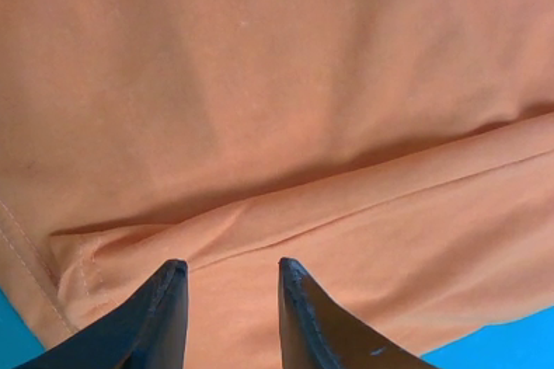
the orange cloth at (386, 76) forward offset from fingertips along the gripper's axis (centimeters)	8
the orange cloth at (386, 76) lateral side relative to the gripper	right
